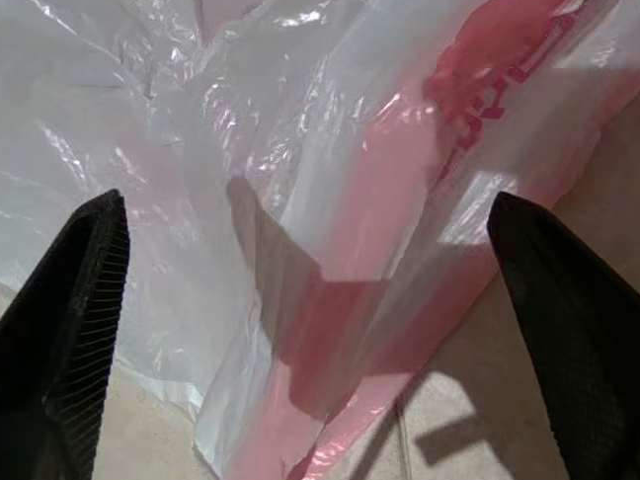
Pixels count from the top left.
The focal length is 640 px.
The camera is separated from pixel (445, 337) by 269 millimetres.
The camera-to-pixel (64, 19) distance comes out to 250 millimetres.
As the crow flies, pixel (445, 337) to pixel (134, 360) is 135 millimetres.
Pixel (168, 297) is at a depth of 263 millimetres.
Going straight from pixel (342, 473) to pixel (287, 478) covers 40 millimetres.
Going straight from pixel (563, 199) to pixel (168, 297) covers 164 millimetres.
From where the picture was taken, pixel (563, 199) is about 257 millimetres away.
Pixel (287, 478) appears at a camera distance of 255 millimetres.
